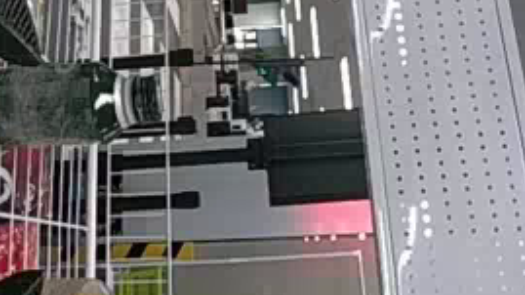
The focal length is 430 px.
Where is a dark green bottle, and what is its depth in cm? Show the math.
Position in the image: (45, 104)
Endpoints: (72, 65), (75, 141)
Size in pixels = √((75 - 72)² + (141 - 65)²) = 76 px
Real size ≈ 5.7 cm
Distance from the camera = focal length × real size / size in pixels = 430 × 5.7 / 76 = 32.2 cm
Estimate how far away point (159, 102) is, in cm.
32.6
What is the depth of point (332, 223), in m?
2.113
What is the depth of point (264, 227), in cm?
215.1
